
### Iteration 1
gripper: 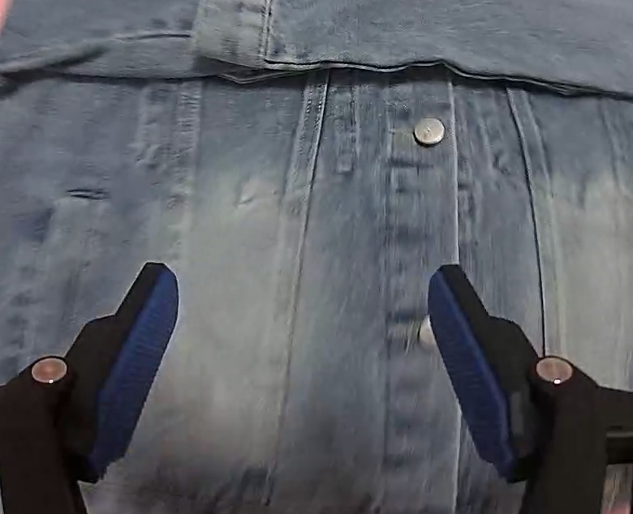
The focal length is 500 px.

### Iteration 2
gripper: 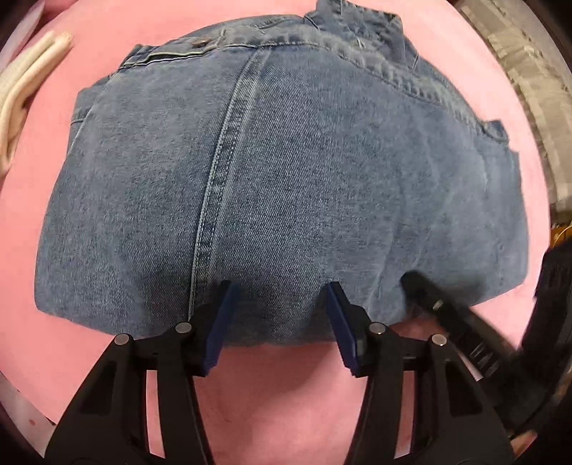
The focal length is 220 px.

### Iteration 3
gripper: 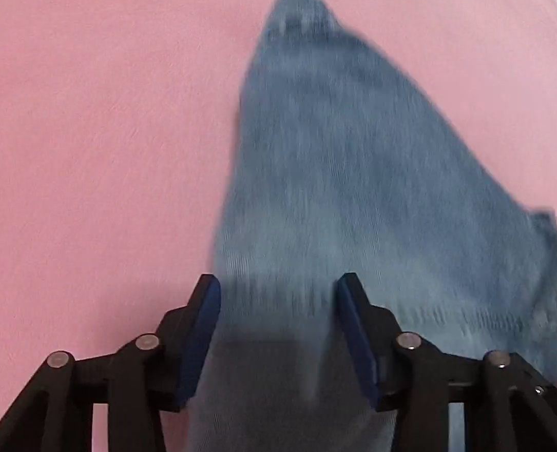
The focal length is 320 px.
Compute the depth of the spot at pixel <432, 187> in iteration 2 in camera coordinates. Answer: Close to 6 inches.
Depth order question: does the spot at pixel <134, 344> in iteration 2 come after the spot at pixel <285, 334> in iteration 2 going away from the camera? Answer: no
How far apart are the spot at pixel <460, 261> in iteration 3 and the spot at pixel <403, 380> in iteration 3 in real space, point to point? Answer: Roughly 4 inches in a straight line.
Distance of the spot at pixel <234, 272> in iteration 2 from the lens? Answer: 4 inches, roughly.
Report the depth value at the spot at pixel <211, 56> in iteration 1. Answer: Roughly 11 inches.
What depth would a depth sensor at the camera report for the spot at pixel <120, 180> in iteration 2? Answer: 4 inches, roughly.
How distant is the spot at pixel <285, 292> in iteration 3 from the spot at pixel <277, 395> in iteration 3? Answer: Approximately 2 inches.
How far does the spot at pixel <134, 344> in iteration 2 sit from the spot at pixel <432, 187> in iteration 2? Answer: That's roughly 8 inches.
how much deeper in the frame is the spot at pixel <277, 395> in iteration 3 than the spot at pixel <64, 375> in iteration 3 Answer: Close to 2 inches.
